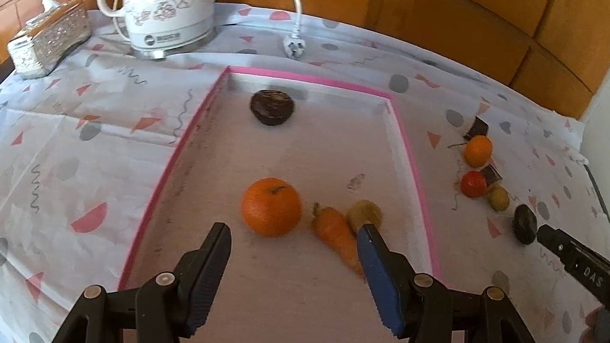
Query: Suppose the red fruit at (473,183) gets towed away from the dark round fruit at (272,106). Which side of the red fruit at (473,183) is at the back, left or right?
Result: left
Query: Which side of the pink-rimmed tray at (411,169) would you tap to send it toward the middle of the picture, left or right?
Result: right
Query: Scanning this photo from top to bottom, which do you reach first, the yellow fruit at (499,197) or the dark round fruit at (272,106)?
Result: the dark round fruit
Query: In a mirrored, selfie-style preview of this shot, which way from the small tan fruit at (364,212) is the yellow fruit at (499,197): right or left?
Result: left
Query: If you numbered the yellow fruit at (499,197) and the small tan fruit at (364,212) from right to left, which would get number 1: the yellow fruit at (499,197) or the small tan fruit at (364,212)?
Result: the yellow fruit
